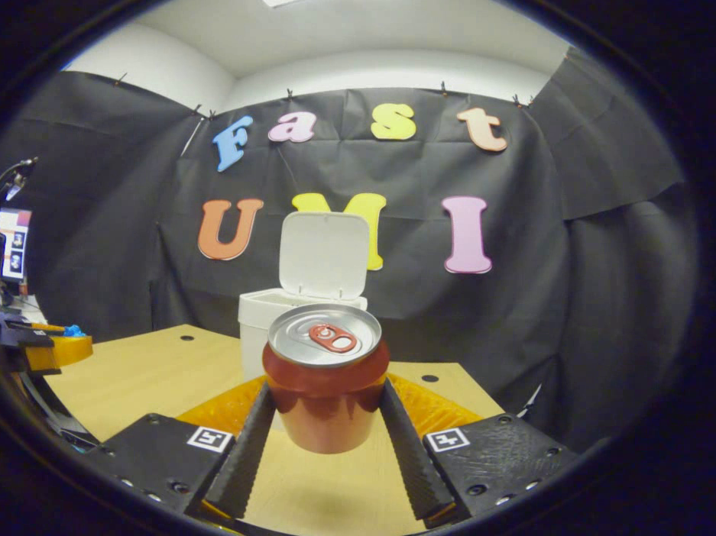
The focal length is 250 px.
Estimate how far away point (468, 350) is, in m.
0.70
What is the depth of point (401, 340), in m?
0.77
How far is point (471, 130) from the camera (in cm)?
69.4
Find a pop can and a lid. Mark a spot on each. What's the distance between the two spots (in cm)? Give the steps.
Pop can: pixel (324, 353), depth ≈ 9.8 cm
Lid: pixel (324, 252), depth ≈ 50.7 cm
Difference in the image plane ≈ 8.2 cm
Depth difference = 50.7 − 9.8 = 40.9 cm
Distance = √(difference in the image plane² + depth difference²) = √(8.2² + 40.9²) = 41.7 cm
